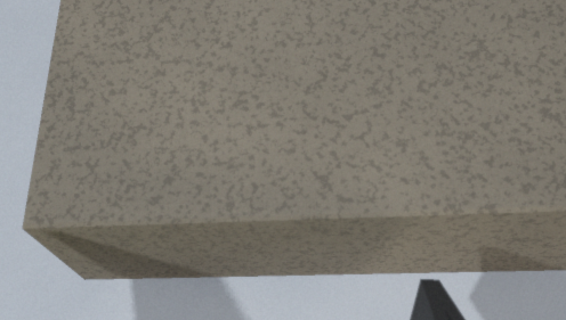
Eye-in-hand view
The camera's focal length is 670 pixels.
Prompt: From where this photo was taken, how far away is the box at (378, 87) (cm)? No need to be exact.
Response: 15 centimetres

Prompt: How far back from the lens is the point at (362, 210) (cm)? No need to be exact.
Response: 14 centimetres

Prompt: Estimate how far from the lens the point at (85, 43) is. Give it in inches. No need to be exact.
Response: 7 inches

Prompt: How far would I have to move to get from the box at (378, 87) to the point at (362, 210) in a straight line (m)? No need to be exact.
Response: 0.03 metres

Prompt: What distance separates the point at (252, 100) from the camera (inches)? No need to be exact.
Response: 6 inches

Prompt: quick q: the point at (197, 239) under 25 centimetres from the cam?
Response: yes

